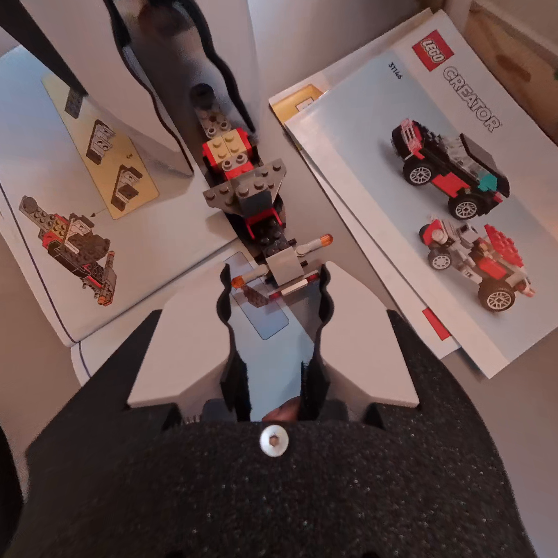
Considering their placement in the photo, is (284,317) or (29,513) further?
(284,317)

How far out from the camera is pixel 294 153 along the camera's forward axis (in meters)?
0.15

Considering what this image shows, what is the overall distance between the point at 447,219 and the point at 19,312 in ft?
0.91

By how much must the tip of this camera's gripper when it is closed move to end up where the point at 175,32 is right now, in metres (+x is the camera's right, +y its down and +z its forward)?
(-0.070, -0.162, 0.017)

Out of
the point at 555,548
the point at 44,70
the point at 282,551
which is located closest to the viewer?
the point at 282,551

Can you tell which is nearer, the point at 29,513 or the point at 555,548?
the point at 29,513

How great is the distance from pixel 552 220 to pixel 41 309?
1.052ft

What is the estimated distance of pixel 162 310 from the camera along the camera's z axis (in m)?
0.09

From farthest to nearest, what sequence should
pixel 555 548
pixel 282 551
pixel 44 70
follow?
1. pixel 44 70
2. pixel 555 548
3. pixel 282 551

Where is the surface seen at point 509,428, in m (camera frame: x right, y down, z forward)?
(0.133, 0.087, 0.136)

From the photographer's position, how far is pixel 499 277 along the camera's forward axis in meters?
0.14

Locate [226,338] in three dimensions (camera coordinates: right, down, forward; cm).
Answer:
(-1.8, 2.0, 7.9)

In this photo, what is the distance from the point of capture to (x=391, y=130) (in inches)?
5.92

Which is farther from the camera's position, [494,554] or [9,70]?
[9,70]

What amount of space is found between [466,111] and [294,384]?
0.20 meters

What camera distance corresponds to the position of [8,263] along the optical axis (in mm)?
152

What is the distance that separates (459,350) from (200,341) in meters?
0.15

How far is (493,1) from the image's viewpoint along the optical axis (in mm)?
130

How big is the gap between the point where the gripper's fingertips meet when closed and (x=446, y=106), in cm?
15.0

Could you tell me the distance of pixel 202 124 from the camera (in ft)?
0.47

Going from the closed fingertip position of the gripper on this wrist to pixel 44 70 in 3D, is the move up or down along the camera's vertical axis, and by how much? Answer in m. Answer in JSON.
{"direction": "up", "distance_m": 0.135}

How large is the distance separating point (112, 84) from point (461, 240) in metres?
0.20

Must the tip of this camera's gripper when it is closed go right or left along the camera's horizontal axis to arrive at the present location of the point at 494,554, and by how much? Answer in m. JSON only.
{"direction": "right", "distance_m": 0.036}

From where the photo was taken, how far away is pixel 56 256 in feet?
0.49

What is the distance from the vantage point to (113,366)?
0.226ft

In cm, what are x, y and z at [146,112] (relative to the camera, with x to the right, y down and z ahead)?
(-6.5, -8.2, 11.5)

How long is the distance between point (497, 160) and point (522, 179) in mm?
19
